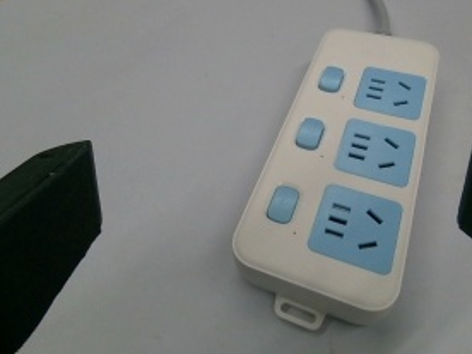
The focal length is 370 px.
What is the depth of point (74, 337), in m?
0.170
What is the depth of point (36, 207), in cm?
6.9
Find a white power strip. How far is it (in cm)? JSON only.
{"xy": [322, 233], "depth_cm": 15.8}
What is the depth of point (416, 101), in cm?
19.7
